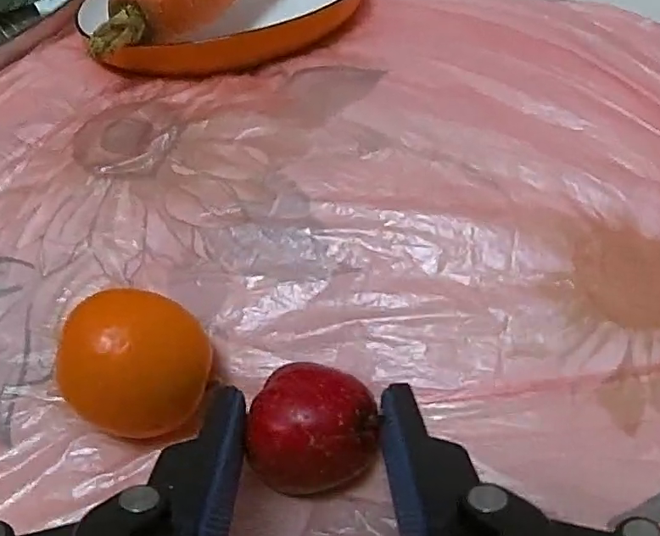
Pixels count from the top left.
Prompt: Pick the nearer of point (33, 96) and point (368, 213).
(A) point (33, 96) (B) point (368, 213)
Response: (B) point (368, 213)

Prompt: Okay, point (21, 366) versus point (97, 363): which one's closer to the camera?
(A) point (21, 366) (B) point (97, 363)
Response: (B) point (97, 363)

Prompt: Is point (382, 241) out past 70 mm from the camera?
(A) No (B) Yes
Response: (B) Yes

Prompt: What's the range from the camera to point (416, 225)?
(A) 441 mm (B) 268 mm (C) 163 mm (D) 99 mm
Response: (C) 163 mm

